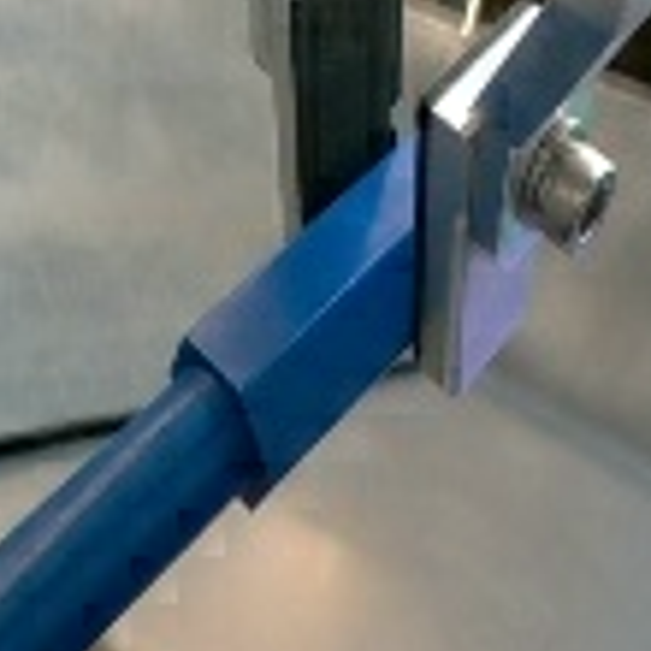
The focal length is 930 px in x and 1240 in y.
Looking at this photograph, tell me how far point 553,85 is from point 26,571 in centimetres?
7.3

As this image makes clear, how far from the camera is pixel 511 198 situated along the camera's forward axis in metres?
0.11

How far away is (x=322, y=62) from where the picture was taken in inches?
5.17

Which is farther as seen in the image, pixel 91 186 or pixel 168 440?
pixel 91 186

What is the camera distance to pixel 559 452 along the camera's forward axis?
0.51 meters

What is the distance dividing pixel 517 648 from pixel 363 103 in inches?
9.07

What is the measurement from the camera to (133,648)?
0.889 ft

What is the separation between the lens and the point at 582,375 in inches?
21.79

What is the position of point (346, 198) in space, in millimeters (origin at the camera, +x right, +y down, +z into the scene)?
(3, -13, 133)

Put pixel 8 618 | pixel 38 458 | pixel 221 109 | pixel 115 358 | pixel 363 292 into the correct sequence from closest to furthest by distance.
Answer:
pixel 8 618 → pixel 363 292 → pixel 38 458 → pixel 115 358 → pixel 221 109

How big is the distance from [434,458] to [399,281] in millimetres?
331

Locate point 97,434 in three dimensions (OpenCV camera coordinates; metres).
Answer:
(-0.092, 0.034, 0.375)

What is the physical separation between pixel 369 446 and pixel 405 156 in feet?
1.02

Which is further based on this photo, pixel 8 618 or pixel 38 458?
pixel 38 458

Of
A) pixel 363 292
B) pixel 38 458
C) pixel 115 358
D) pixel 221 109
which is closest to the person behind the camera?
pixel 363 292

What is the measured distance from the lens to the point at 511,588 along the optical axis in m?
0.36

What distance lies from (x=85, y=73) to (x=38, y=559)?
0.35 m

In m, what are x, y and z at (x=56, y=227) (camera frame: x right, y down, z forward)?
(-0.110, -0.029, 0.388)

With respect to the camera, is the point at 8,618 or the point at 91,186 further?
the point at 91,186

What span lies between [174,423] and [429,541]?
280 mm

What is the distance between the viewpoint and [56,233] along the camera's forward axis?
387mm

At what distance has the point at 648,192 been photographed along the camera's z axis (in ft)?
1.79

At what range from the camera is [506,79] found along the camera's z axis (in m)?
0.11
